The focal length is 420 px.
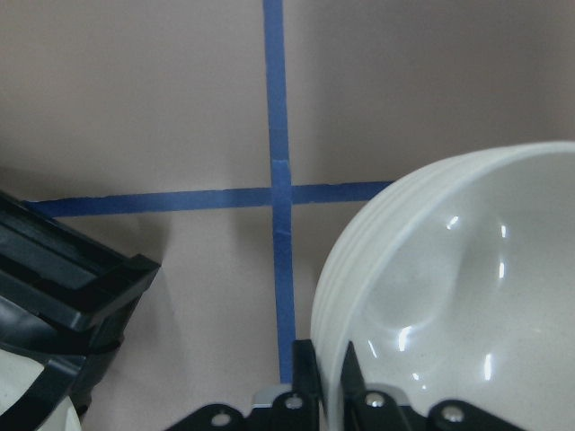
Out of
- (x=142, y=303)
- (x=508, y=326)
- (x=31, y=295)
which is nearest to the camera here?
(x=31, y=295)

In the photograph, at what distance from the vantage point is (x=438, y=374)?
21.2 centimetres

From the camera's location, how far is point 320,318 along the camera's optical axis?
15.8 centimetres

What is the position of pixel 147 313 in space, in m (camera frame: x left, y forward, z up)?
(0.078, 0.229, -0.053)

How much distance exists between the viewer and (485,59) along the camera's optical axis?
214 millimetres

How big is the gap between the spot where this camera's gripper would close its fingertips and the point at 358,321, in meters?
0.050

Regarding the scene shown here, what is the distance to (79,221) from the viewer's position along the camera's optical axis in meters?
0.224

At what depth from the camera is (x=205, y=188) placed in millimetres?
222

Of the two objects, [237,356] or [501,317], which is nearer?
[501,317]

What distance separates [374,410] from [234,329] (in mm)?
133

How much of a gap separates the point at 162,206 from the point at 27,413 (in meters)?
0.113

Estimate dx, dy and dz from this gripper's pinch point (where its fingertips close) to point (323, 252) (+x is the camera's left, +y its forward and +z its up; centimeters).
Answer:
(-0.6, 6.4, 3.8)

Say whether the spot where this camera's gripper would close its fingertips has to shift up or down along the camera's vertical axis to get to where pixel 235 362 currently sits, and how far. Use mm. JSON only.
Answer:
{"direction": "down", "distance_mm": 24}

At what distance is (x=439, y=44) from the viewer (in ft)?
0.700

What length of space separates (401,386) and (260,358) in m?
0.076

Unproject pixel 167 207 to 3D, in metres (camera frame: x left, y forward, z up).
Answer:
(0.065, 0.222, 0.005)

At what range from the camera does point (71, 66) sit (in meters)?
0.215

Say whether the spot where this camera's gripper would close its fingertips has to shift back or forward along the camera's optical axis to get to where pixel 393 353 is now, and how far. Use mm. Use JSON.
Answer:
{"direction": "forward", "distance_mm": 55}

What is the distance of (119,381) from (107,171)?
117 millimetres

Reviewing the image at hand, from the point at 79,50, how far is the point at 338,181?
0.492 feet

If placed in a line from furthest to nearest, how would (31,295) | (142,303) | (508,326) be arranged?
1. (142,303)
2. (508,326)
3. (31,295)

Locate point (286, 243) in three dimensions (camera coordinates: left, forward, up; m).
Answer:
(0.002, 0.224, -0.014)

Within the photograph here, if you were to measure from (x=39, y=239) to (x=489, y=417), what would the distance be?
0.195m

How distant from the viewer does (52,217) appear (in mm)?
223

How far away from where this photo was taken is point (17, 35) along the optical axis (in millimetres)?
213

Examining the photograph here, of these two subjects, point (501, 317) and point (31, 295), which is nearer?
point (31, 295)
